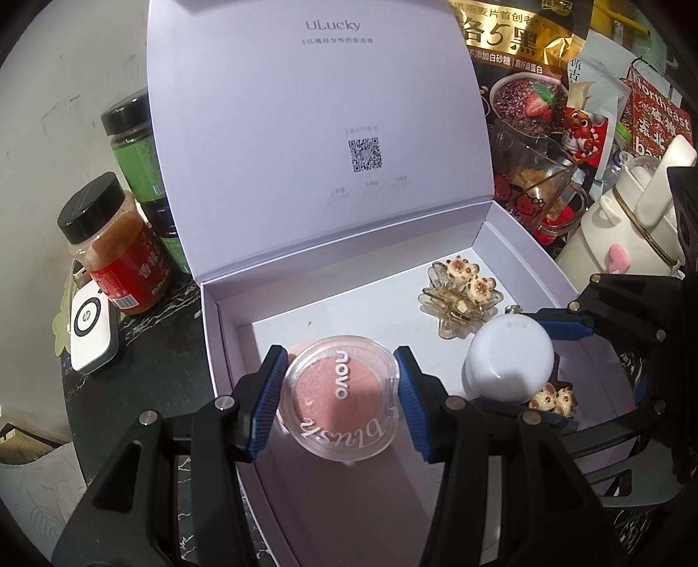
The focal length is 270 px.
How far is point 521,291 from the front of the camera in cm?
18.2

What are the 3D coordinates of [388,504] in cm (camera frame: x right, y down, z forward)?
(2.7, 12.9, 11.2)

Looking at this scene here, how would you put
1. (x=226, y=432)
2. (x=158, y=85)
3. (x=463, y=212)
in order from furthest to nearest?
(x=463, y=212), (x=158, y=85), (x=226, y=432)

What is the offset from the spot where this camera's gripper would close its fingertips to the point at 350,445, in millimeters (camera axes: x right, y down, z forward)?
(4, 32, -38)

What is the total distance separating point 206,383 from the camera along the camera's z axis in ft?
0.520

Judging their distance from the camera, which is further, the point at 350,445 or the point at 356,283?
the point at 356,283

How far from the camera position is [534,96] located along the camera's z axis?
167 millimetres

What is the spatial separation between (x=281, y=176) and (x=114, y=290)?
0.529 ft

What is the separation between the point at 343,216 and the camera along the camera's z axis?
0.151 m

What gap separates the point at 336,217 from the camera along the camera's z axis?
150mm

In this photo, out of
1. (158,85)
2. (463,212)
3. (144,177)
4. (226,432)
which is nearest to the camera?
(226,432)

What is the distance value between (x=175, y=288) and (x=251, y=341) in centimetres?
9.8

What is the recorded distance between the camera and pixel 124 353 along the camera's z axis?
0.166m

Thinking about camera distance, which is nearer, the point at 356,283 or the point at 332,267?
the point at 332,267

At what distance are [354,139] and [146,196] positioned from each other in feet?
0.473

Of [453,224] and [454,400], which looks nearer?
[454,400]

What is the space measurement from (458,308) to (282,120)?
0.152 meters

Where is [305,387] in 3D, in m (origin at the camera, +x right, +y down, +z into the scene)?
(-0.015, 0.046, 0.106)

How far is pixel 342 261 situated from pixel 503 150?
0.725ft

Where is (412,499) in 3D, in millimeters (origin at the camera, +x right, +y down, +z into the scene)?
(42, 128, 113)

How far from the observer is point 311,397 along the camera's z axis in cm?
10.4

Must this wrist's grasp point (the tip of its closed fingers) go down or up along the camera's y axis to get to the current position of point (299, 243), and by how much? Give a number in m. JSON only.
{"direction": "up", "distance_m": 0.055}

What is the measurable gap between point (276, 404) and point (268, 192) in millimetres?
103

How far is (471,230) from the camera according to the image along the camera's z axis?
204mm

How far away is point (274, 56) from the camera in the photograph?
0.106 m

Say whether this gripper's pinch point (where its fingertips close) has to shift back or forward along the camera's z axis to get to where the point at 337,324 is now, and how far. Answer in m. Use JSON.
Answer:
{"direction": "forward", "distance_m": 0.053}

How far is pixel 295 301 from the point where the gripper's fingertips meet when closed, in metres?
0.064
